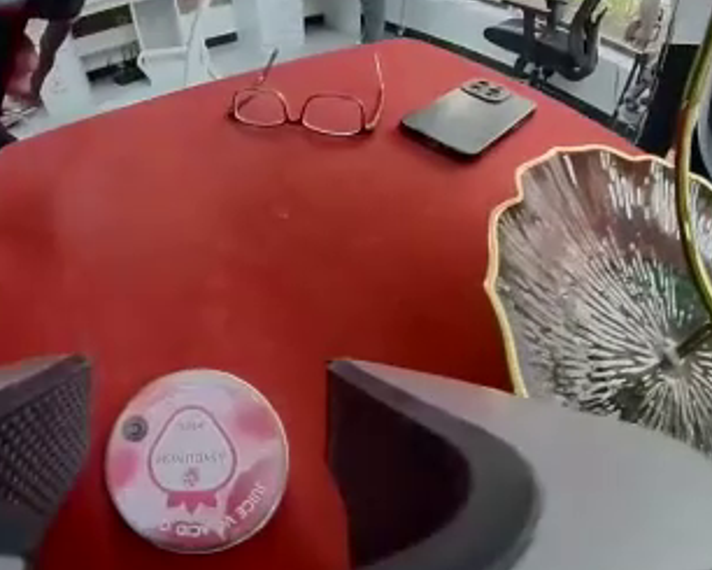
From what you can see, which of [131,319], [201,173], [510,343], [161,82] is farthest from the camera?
[161,82]

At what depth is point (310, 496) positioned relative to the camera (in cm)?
14.2

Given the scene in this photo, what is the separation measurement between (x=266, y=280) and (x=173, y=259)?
0.200 ft

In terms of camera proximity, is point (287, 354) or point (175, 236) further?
point (175, 236)

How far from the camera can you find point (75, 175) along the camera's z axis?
23.0 cm

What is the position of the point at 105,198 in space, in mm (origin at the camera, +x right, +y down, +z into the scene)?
(-189, -60, 219)

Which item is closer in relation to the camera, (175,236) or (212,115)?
(175,236)

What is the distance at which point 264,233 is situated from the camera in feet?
0.720

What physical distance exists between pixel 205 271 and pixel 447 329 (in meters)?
0.136

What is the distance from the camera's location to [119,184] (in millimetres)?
231

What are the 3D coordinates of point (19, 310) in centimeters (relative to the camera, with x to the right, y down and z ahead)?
(-19.6, 3.0, 15.3)

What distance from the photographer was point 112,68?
7.064 feet

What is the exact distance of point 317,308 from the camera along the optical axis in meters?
0.194

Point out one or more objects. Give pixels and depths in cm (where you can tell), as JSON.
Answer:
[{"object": "dark phone", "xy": [468, 115], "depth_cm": 31.9}, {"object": "tiered leaf-dish stand", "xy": [627, 298]}, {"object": "round pink tin", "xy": [196, 457]}]

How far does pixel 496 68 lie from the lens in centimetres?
241.8

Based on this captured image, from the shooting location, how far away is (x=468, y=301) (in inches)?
8.19

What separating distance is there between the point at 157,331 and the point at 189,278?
0.038 meters

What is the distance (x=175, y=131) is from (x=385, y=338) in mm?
267
